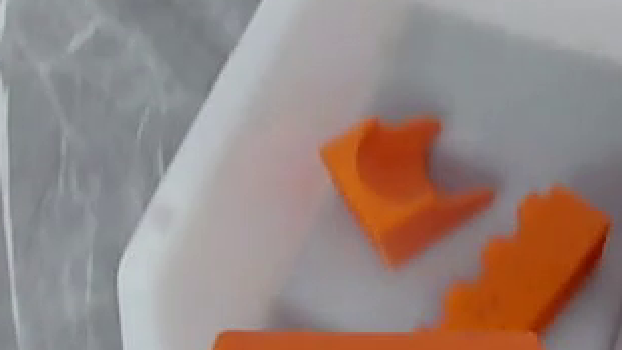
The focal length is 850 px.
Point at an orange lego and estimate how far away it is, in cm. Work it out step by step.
Position in the image: (375, 163)
Edges: (367, 118), (444, 234)
Apparent size = √((444 − 367)² + (234 − 118)²) = 139 px
Actual size ≈ 4.1 cm
Distance = focal length × actual size ÷ apparent size = 850 × 4.1 ÷ 139 = 25.1 cm
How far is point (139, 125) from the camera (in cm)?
29.3
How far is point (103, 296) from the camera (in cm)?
26.6
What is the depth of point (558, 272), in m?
0.212
